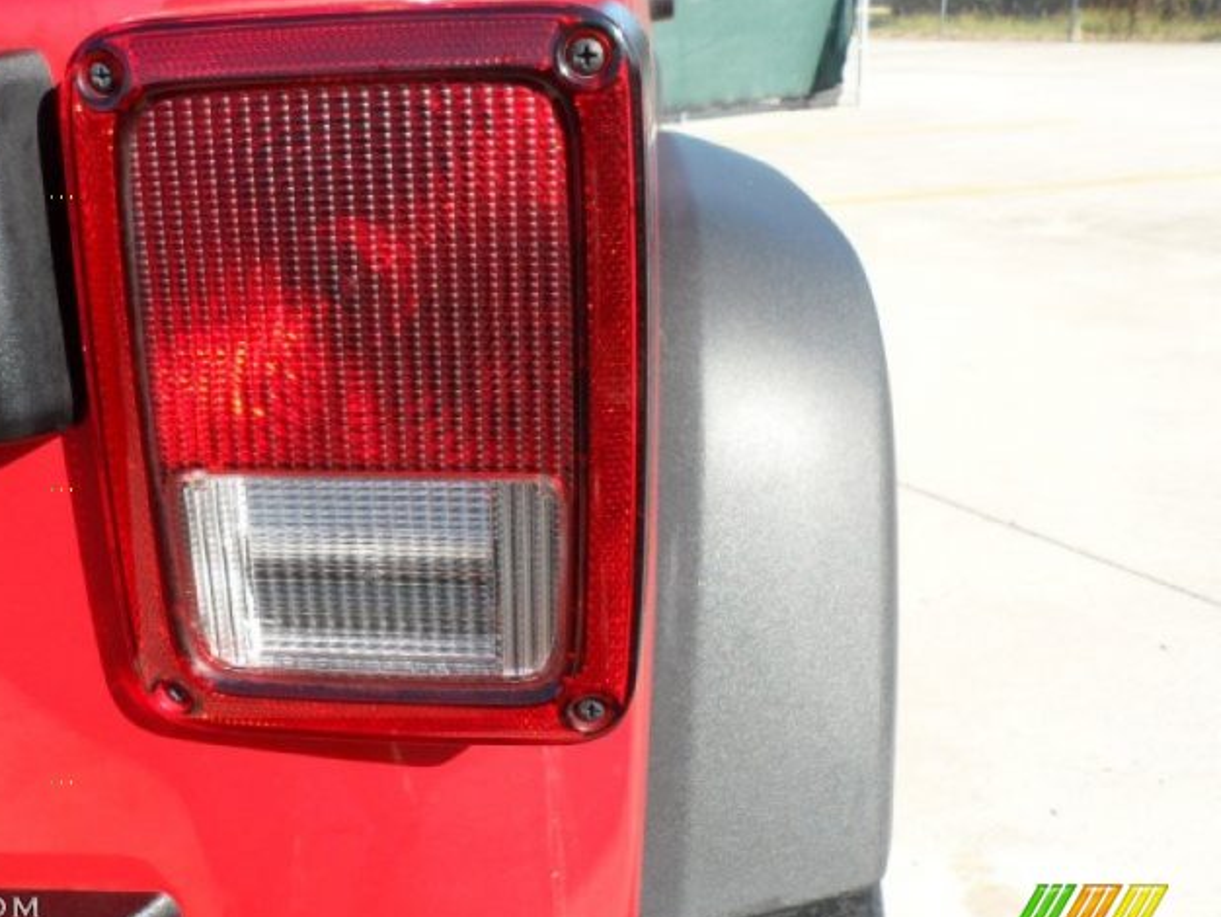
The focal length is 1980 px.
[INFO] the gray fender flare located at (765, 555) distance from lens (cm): 94
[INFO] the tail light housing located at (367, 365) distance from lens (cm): 73
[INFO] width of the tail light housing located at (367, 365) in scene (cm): 20
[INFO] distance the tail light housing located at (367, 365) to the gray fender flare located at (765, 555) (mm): 293
